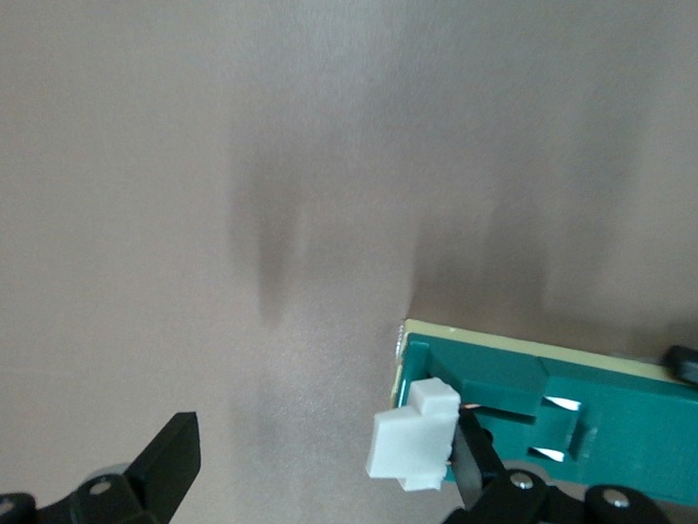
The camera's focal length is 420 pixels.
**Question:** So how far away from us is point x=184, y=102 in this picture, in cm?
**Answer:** 17.4

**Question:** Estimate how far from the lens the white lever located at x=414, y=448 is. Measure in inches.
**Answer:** 5.4

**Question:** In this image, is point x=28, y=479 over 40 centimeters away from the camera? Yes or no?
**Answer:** no

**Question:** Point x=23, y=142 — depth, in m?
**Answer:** 0.186

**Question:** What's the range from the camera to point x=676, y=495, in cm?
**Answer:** 15.2

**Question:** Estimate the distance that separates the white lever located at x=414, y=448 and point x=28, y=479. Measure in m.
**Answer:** 0.221

